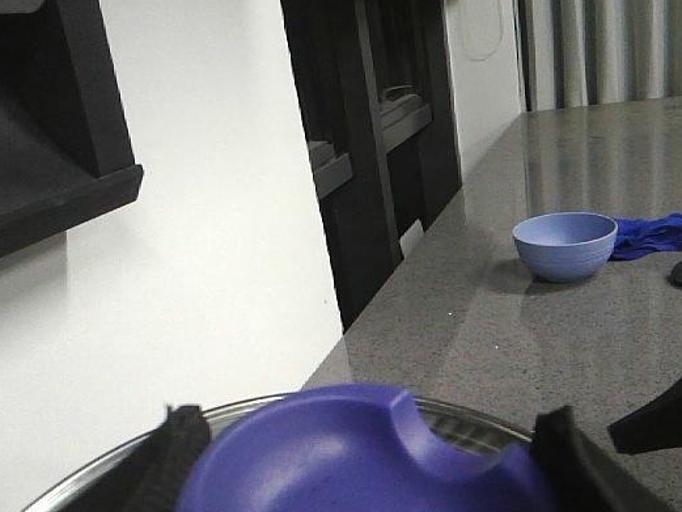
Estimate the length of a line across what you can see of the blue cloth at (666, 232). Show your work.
Physical span ≈ 5.5 cm
Endpoints: (665, 217), (668, 251)
Apparent span = sqrt((668 - 665)^2 + (251 - 217)^2) = 34 px
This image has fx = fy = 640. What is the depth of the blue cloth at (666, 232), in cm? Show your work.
Depth = focal length * physical span / apparent span = 640 * 5.5 / 34 = 103.5 cm
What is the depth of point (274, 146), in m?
0.691
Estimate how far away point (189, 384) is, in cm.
56.2
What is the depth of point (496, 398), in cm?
68.0
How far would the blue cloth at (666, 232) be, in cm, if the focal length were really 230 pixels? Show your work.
Depth = focal length * physical span / apparent span = 230 * 5.5 / 34 = 37.2 cm
